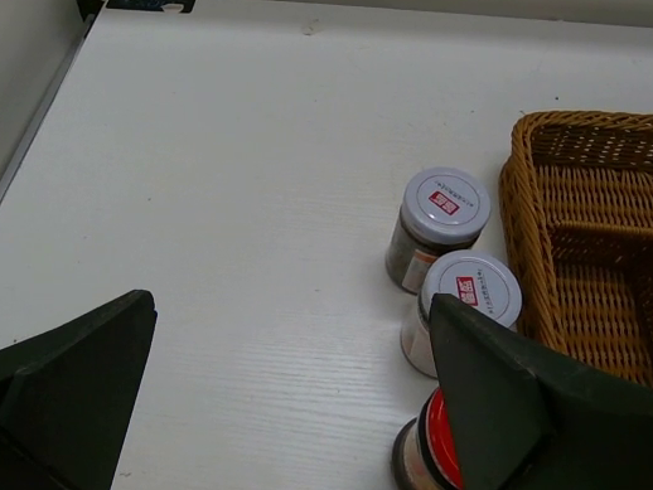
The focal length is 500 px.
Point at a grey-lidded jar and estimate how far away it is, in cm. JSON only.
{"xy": [444, 214], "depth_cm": 34.2}
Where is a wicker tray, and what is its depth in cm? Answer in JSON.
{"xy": [609, 195], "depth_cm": 46.2}
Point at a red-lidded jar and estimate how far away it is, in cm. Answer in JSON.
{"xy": [426, 472], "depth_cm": 25.3}
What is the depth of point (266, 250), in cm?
43.8
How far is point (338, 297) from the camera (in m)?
0.414
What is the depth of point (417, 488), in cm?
29.0
